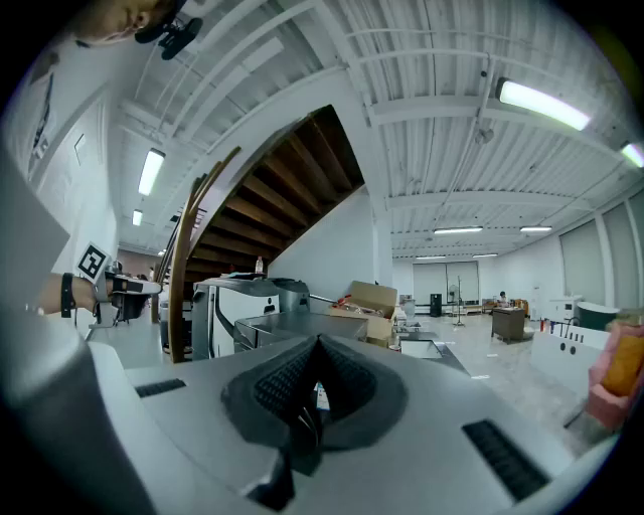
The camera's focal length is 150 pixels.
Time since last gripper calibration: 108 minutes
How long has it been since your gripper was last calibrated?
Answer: It has been 108 minutes since my gripper was last calibrated.
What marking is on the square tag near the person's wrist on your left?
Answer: A black-and-white square code pattern
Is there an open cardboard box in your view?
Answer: Yes, there is an open cardboard box near the staircase.
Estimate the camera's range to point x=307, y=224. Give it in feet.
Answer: 6.9 feet.
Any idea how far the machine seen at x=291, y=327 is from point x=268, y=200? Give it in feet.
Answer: 4.2 feet.
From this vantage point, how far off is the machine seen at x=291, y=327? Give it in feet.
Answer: 2.3 feet.
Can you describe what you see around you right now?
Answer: I'm in a large, bright white room with a corrugated ceiling and long ceiling lights. A wooden staircase rises ahead of me, with an open cardboard box and some equipment near it. A pink seat with an orange-yellow cushion is on the right, and part of a person is visible on the left.
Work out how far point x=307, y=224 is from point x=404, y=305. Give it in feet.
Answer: 15.1 feet.
